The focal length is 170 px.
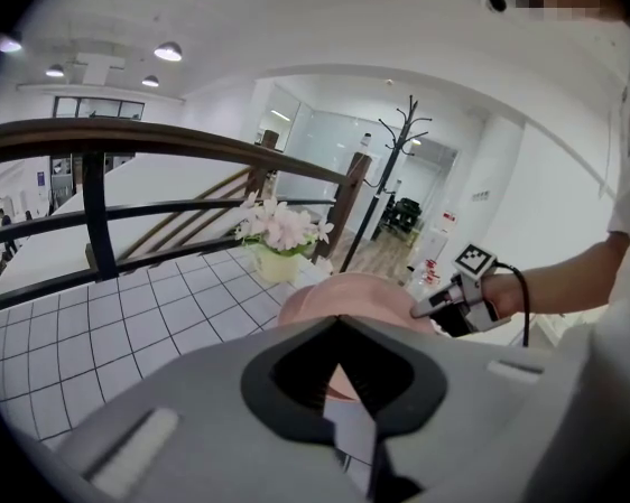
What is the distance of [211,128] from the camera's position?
9.435 feet

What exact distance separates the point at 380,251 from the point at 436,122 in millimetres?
2641

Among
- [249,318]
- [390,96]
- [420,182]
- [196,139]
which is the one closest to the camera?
[249,318]

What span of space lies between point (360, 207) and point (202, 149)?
10.389ft

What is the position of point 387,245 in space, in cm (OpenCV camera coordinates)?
(155.7, -10.5, 342.3)

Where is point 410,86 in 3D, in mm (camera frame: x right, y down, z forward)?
(1729, -3058, 1961)

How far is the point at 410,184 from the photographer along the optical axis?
4343 mm

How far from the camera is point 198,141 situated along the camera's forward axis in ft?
1.235

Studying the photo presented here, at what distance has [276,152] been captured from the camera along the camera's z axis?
62.6 cm

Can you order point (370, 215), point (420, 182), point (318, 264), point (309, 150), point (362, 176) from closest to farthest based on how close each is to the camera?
point (370, 215), point (362, 176), point (318, 264), point (309, 150), point (420, 182)

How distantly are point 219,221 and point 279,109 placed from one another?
2799mm

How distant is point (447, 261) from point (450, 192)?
5.218ft

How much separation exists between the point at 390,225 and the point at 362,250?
2.770 meters

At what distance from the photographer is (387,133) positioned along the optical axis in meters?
2.569

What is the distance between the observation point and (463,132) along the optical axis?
1.823 meters

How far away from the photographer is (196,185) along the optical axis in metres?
1.615

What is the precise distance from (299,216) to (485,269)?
37.5 centimetres

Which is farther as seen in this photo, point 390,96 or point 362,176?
point 390,96

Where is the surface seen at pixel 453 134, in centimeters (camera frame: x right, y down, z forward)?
(238.6, -200.3, 193.9)

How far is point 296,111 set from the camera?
3075 mm

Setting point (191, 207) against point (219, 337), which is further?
point (191, 207)

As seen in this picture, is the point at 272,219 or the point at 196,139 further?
the point at 196,139

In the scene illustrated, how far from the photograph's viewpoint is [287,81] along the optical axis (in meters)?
2.324
